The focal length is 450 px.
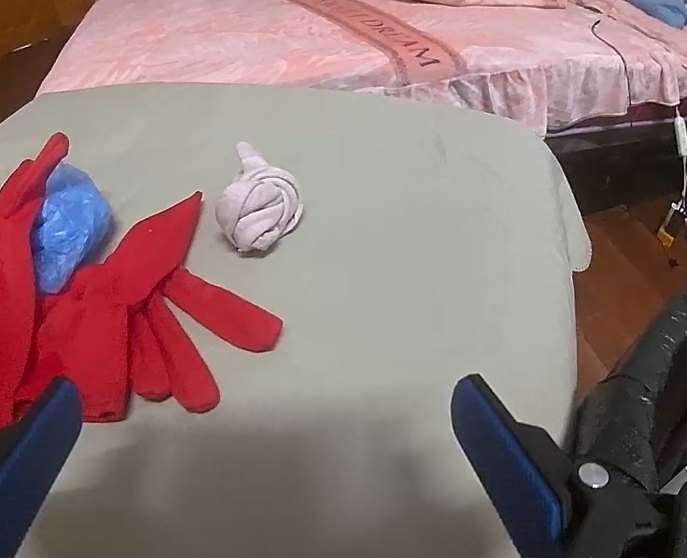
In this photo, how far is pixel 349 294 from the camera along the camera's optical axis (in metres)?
0.228

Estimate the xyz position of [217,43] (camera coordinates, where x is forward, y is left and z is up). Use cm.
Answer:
(68.5, 20.8, 41.0)

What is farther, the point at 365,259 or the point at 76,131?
the point at 76,131

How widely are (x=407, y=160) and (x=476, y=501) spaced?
23.1cm

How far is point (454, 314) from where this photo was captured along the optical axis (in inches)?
8.67

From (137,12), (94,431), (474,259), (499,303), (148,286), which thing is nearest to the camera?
(94,431)

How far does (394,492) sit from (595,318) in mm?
882

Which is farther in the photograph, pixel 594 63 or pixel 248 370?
pixel 594 63

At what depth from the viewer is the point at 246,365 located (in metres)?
0.196

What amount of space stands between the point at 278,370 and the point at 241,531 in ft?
0.242

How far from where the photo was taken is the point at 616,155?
962 mm

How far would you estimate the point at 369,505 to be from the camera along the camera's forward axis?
0.155 meters

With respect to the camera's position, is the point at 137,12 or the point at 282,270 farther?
the point at 137,12

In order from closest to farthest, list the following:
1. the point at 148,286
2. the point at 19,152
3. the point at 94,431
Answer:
the point at 94,431
the point at 148,286
the point at 19,152

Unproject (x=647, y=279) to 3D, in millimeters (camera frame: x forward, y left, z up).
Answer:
(942, -770, -12)

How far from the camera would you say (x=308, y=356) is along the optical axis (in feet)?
0.661

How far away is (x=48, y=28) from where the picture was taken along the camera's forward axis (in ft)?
8.315

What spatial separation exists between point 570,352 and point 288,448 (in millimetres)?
147

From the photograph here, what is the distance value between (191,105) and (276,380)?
29.9 cm

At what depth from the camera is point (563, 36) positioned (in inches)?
32.82

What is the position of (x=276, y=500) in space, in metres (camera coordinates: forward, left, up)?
(0.155, 0.022, -0.084)

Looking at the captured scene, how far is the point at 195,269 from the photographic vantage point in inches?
9.28

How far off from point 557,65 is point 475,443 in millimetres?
897
